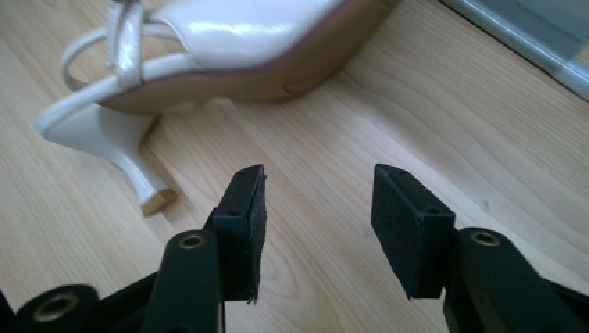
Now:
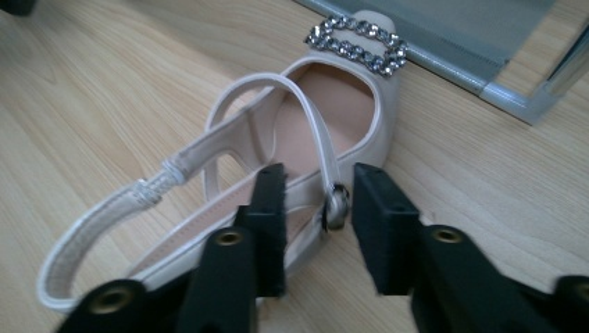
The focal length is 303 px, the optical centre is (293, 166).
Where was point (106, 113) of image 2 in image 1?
hidden
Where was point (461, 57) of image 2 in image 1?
[538, 27]
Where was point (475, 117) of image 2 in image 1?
[544, 99]
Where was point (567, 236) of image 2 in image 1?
out of view
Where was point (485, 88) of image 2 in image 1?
[564, 66]
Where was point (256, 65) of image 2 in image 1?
hidden
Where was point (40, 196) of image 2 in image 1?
[41, 138]
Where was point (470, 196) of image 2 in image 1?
[528, 187]
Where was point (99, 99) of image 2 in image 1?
hidden
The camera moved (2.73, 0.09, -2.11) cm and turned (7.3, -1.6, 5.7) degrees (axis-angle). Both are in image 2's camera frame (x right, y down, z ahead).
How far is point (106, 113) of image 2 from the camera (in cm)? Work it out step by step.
Same point in image 1: hidden, so can't triangulate
Depth ~ 23.6 cm
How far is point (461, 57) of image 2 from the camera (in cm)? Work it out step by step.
Same point in image 1: (538, 27)
Lens distortion: small
With the camera's turn undone = (538, 27) rotated by (-7.3, 1.6, -5.7) degrees = (526, 46)
Parallax in x = 526 - 461 = 65 px
Pixels from centre = 526 - 293 = 233 px
Depth = (focal length * move right - pixels from centre * move ahead) / parallax = (303 * 2.73 - 233 * (-2.11)) / 65 = (827.19 - (-491.63)) / 65 = 1318.82 / 65 = 20.3 cm
